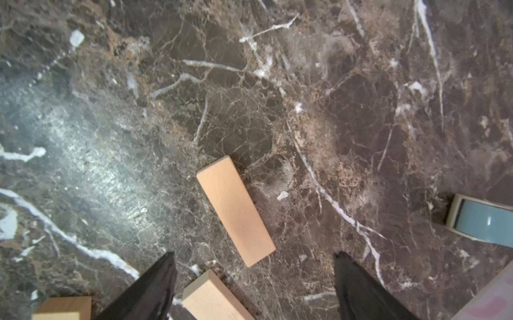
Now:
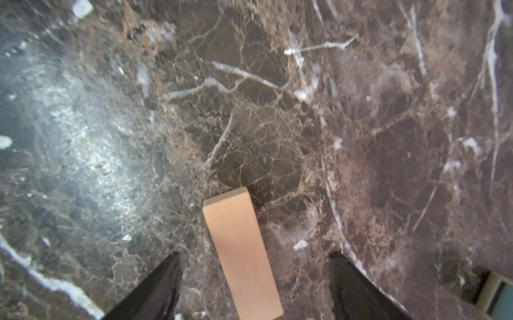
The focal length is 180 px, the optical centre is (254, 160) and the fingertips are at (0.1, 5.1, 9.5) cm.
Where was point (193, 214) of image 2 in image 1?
[191, 183]
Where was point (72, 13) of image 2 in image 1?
[70, 44]
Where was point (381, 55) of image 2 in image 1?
[321, 26]
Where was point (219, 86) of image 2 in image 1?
[192, 79]
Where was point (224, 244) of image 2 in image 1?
[218, 203]
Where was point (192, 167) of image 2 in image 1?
[183, 147]
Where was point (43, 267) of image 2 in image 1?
[86, 242]
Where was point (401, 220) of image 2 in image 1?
[366, 162]
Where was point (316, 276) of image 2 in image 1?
[301, 219]
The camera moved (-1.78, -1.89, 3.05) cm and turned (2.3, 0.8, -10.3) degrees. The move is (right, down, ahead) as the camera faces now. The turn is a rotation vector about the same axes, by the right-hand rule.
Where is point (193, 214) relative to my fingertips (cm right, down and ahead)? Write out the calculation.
Same point in image 1: (191, 183)
Lens distortion: small
With the camera's turn undone = (191, 183) rotated by (-2.3, -0.8, 10.3) degrees = (184, 178)
Disparity in y = 178 - 214 = -36 px
Pixels from centre = 178 - 160 = 18 px
Depth = (focal length · move down - pixels from centre · move ahead) / disparity = (180 · (-1.89) - 18 · 3.05) / (-36) = (-340.2 - 54.9) / (-36) = -395.1 / (-36) = 11.0 cm
Right of the camera ≈ -3.8 cm
Down from the camera ≈ 3.1 cm
From the fingertips = (right, down, depth) - fingertips = (-3.8, 3.1, 11.0) - (0.1, 5.1, 9.5) = (-3.9, -2.0, 1.5) cm
Between the fingers? no
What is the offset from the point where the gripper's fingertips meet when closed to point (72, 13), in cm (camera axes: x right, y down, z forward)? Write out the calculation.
Same point in image 1: (70, 44)
Lens distortion: small, but non-square pixels can throw off triangulation
Depth ≈ 9.3 cm
Right of the camera ≈ -9.5 cm
Down from the camera ≈ -7.1 cm
From the fingertips = (right, down, depth) - fingertips = (-9.5, -7.1, 9.3) - (0.1, 5.1, 9.5) = (-9.6, -12.2, -0.2) cm
Between the fingers? no
